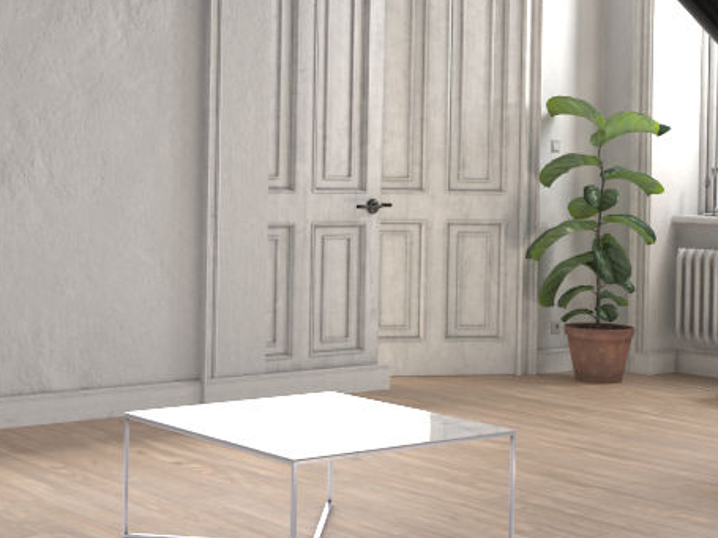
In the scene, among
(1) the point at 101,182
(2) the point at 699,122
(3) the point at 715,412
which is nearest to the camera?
(1) the point at 101,182

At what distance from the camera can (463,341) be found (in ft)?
27.1

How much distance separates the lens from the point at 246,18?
691cm

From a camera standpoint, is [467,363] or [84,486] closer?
[84,486]

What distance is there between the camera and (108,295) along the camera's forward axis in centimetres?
648

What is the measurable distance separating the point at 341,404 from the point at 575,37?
4.51 metres

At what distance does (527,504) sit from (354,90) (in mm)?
3023

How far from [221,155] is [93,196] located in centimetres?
76

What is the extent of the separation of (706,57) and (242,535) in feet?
17.6

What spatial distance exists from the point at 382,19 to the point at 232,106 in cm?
113

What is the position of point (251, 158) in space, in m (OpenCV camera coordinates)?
(-0.54, -0.55, 6.98)

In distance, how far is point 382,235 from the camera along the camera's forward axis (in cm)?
808

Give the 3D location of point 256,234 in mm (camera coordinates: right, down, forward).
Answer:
(-517, -175, 7034)

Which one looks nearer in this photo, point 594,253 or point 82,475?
point 82,475

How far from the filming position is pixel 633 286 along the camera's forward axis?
321 inches

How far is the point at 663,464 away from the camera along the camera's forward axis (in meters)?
5.87

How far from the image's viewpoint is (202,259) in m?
6.80

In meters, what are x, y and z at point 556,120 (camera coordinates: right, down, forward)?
(1.17, -0.89, 8.46)

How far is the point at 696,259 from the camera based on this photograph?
8.39m

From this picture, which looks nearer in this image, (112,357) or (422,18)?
(112,357)

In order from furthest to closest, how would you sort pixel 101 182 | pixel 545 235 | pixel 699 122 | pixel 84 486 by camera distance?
pixel 699 122
pixel 545 235
pixel 101 182
pixel 84 486

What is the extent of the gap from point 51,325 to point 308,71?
195cm

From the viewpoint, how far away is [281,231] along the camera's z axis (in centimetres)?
719
